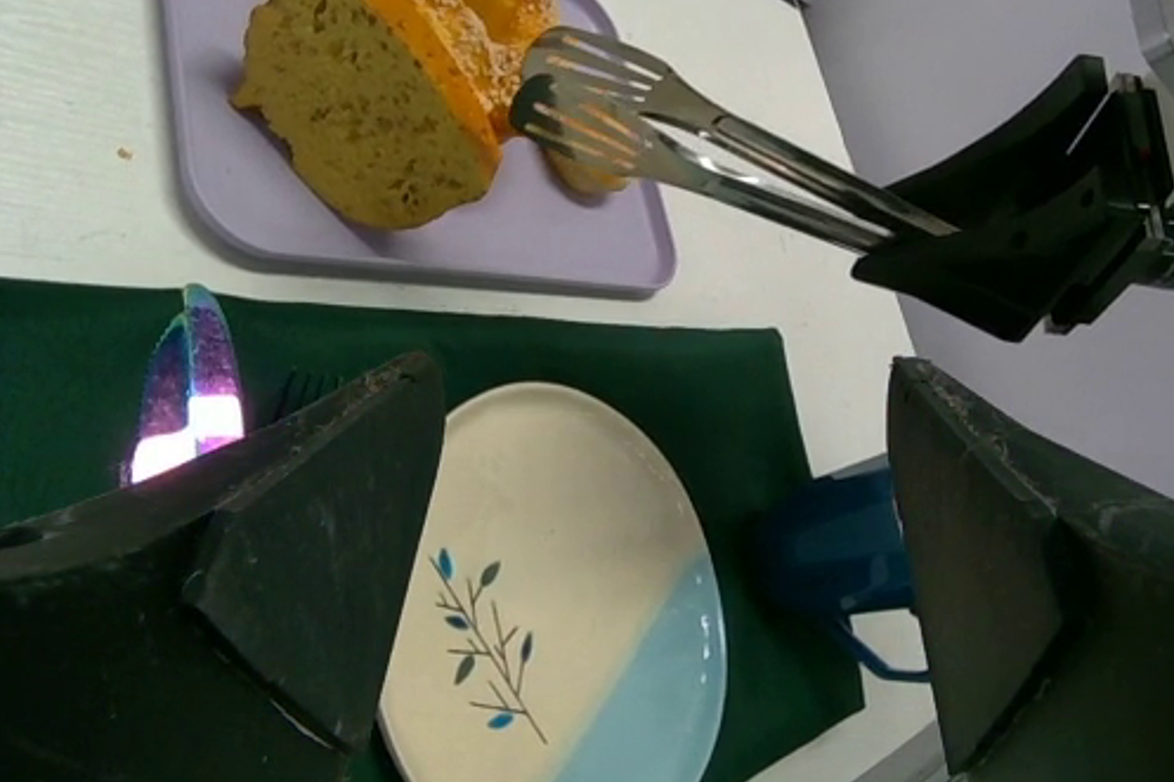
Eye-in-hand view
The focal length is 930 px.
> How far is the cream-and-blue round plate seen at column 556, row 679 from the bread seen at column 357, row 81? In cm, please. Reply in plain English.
Around 26.7 centimeters, point to point.
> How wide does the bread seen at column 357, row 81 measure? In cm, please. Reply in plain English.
Somewhere near 11.5 centimeters.
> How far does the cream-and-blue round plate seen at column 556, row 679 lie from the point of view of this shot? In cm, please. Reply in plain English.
Roughly 39.9 centimeters from the viewpoint.
